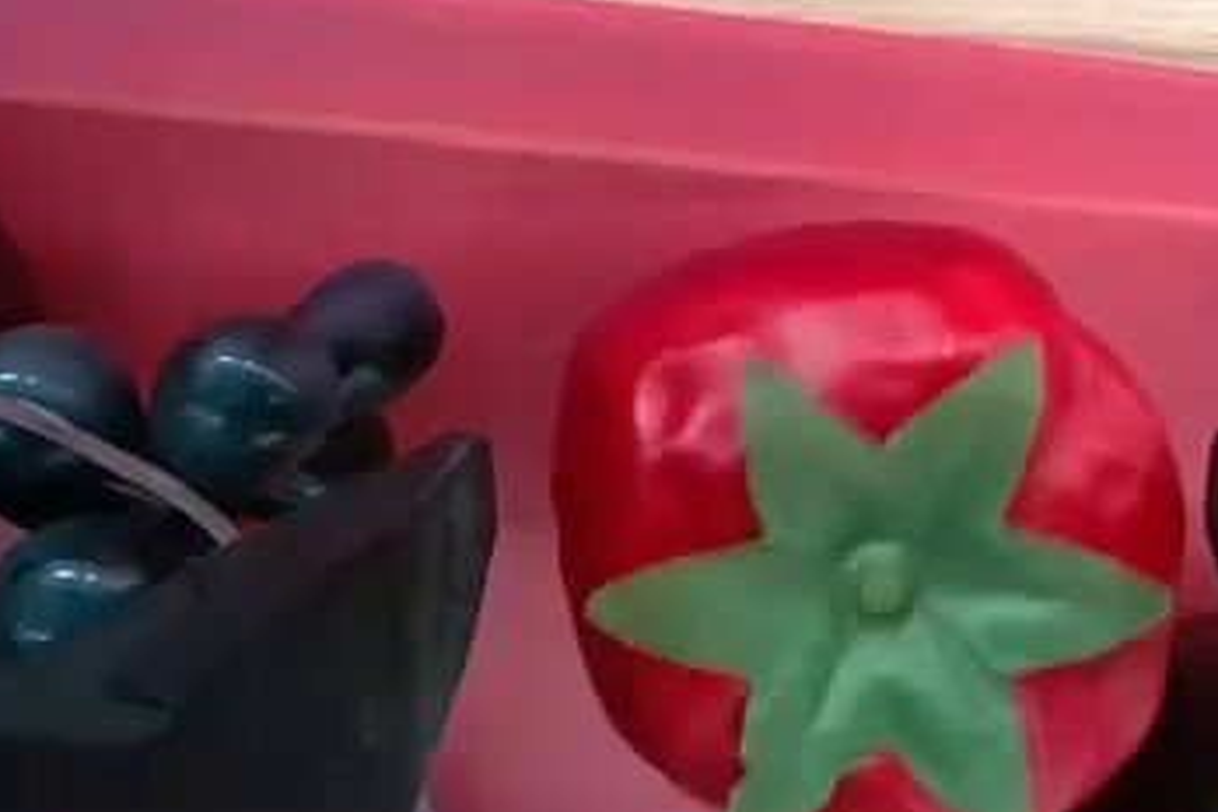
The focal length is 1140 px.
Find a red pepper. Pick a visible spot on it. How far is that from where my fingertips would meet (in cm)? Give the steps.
Where the fingertips would meet: at (860, 471), depth ~ 11.0 cm
Red pepper: at (866, 484), depth ~ 9.7 cm
Ahead = object depth - fingertip depth = 9.7 - 11.0 = -1.3 cm
Right of the fingertips ~ -0.1 cm
Down from the fingertips ~ -0.1 cm
Total distance = sqrt(ahead**2 + right**2 + down**2) = sqrt((-1.3)**2 + (-0.1)**2 + (-0.1)**2) = 1.3 cm
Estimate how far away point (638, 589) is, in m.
0.099
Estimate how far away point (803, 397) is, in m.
0.098
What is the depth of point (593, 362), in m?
0.108
